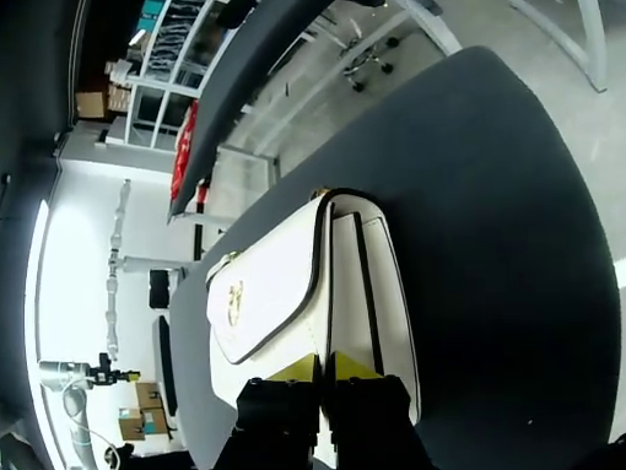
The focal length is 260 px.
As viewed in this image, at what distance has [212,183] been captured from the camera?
364.6 cm

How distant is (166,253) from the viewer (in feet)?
10.17

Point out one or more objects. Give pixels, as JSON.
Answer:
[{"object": "bag", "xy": [285, 284]}]

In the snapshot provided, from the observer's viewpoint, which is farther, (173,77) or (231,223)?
(173,77)

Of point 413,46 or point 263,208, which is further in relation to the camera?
point 413,46

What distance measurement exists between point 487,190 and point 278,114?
7.927 ft

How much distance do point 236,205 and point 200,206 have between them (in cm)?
154.6

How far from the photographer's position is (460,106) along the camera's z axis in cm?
12.9

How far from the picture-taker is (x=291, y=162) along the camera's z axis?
1846 mm

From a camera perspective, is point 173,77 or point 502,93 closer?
point 502,93

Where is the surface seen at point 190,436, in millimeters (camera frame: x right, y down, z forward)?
(-439, 687, 627)

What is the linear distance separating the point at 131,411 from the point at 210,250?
2900 millimetres

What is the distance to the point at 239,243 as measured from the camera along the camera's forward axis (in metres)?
0.36

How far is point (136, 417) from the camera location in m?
1.75

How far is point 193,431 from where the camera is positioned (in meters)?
0.59

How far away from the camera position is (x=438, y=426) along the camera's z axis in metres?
0.10

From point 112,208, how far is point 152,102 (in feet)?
5.33

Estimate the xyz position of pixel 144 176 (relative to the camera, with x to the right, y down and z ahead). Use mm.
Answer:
(-2477, -912, 3178)
